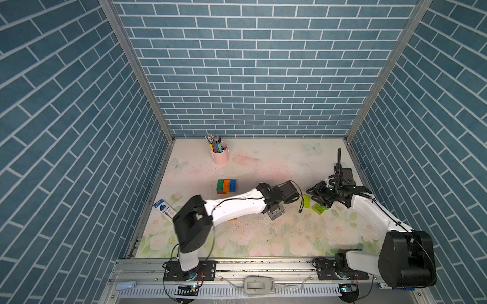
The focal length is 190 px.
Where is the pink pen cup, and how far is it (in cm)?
(220, 151), 104.1 cm
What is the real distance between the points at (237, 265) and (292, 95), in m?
0.873
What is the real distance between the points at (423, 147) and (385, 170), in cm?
23.2
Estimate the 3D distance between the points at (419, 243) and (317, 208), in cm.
49.4
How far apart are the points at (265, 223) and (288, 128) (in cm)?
62.2
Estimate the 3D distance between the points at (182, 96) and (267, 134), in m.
0.569
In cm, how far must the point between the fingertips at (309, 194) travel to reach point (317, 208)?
9.7
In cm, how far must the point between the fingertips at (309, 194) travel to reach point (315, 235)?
18.4
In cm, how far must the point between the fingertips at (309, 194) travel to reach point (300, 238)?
20.2
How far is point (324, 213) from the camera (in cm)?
91.1
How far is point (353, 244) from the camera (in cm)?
82.8
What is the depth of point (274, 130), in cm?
123.9
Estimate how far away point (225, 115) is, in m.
1.131
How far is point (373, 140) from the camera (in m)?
1.029
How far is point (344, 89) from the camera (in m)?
1.007
